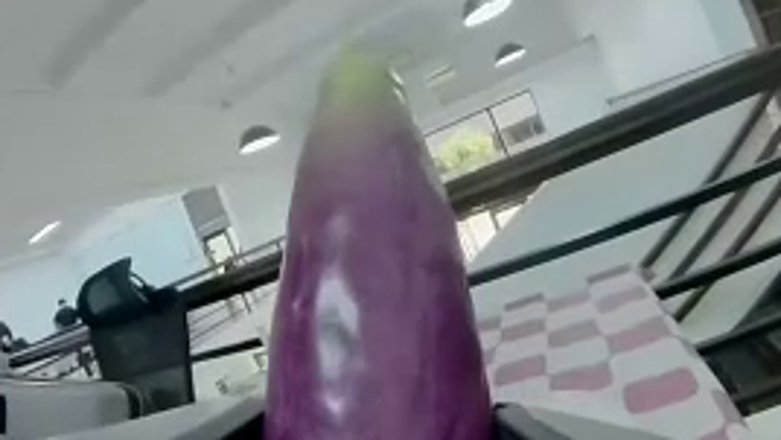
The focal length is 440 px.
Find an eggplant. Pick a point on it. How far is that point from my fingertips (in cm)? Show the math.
Where the fingertips would meet: pixel (360, 405), depth ≈ 10.7 cm
Eggplant: pixel (380, 421), depth ≈ 7.6 cm
Ahead = object depth − fingertip depth = 7.6 − 10.7 = -3.1 cm
Right of the fingertips ≈ 0.6 cm
Down from the fingertips ≈ -1.2 cm
Distance = √(ahead² + right² + down²) = √((-3.1)² + 0.6² + (-1.2)²) = 3.4 cm
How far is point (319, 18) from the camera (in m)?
5.268
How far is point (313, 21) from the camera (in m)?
5.301
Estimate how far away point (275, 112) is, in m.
6.655
